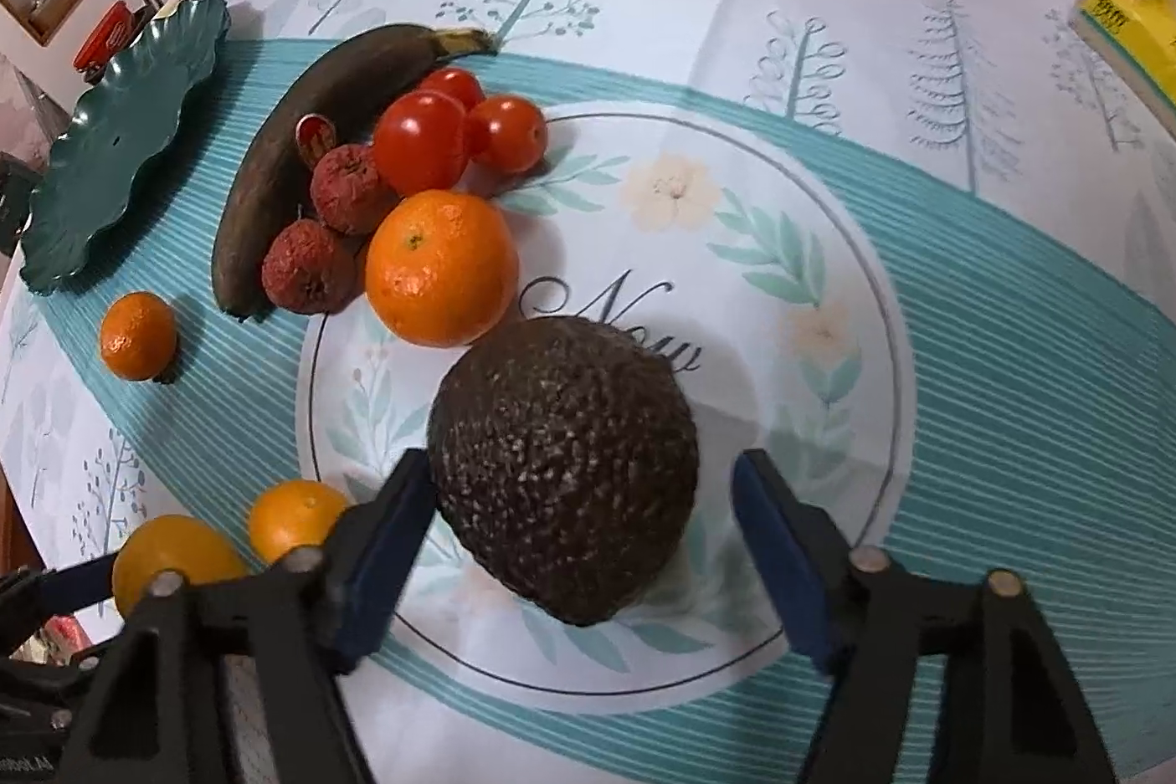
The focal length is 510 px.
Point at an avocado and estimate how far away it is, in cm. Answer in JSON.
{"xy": [562, 438], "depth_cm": 8.9}
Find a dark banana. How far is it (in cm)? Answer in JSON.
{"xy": [366, 71], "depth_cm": 17.3}
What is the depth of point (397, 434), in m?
0.150
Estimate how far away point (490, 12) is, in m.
0.206
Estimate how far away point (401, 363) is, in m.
0.157
